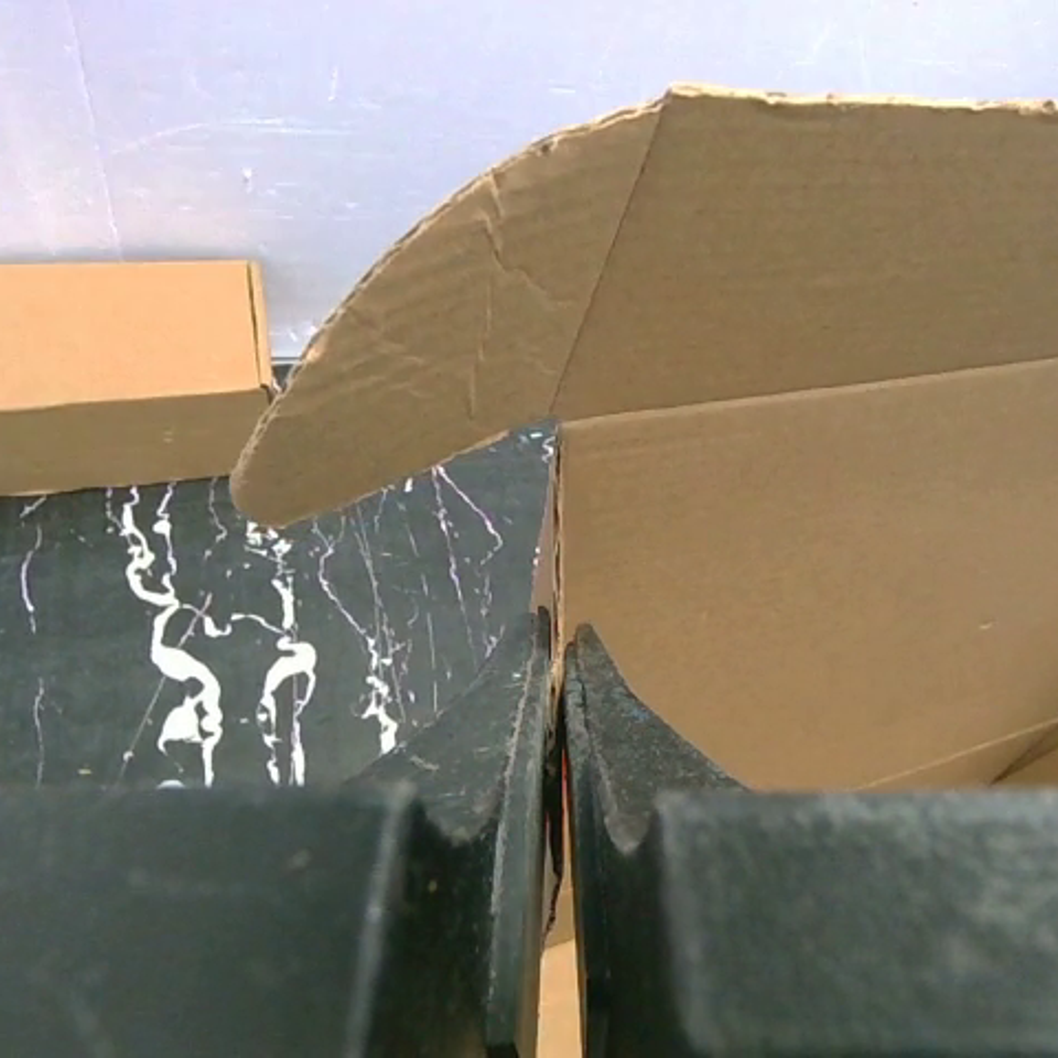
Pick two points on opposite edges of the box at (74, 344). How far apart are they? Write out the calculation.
True span ~ 10.7 cm
Endpoints: (73, 265), (76, 488)
Apparent span = sqrt((76 - 73)**2 + (488 - 265)**2) = 223 px
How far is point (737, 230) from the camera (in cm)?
11.0
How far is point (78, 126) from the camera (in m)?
0.37
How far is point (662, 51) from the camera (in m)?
0.41
